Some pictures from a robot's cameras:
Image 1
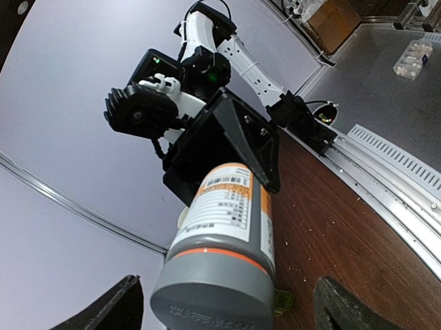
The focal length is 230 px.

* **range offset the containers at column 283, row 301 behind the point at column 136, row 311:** 30 cm
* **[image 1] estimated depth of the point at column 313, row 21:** 63 cm
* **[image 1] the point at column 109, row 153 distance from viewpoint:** 75 cm
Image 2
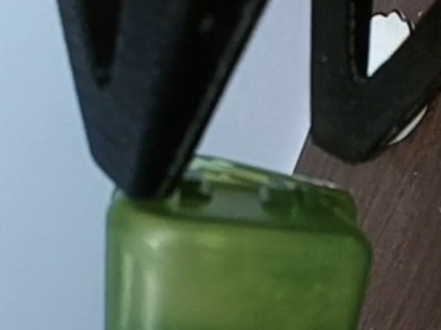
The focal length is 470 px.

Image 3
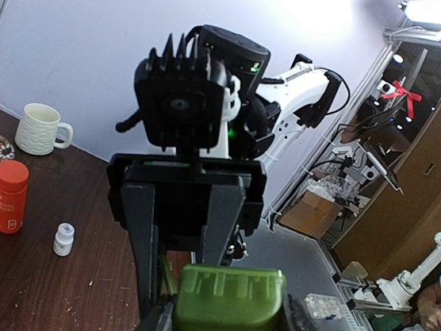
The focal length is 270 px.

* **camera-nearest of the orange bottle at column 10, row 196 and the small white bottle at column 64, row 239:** The orange bottle
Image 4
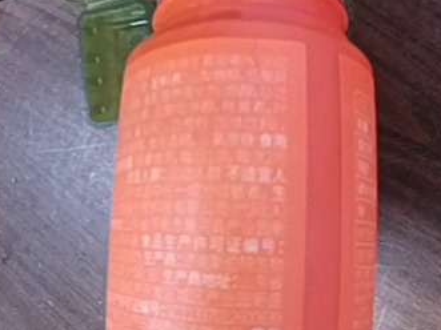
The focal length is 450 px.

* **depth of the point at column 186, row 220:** 7 cm
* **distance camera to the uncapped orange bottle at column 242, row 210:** 7 cm
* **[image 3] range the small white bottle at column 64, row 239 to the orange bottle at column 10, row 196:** 10 cm
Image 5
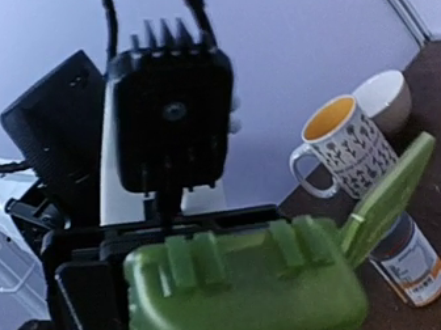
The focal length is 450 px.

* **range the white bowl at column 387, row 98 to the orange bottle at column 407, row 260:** 32 cm
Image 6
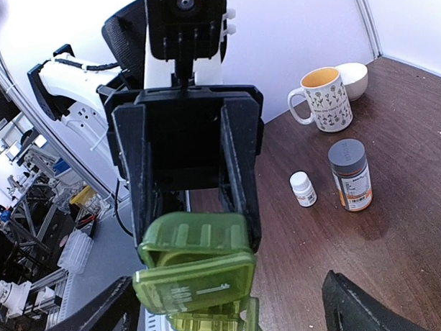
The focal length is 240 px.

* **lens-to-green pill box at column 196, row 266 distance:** 7 cm
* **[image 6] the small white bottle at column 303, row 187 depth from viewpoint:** 37 cm
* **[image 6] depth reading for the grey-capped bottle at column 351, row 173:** 28 cm
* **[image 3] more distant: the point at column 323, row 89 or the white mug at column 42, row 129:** The white mug at column 42, row 129
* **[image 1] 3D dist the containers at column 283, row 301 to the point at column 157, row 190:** 62 cm
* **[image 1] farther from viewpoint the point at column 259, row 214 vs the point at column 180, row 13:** The point at column 180, row 13
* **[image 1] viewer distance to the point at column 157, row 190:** 85 cm
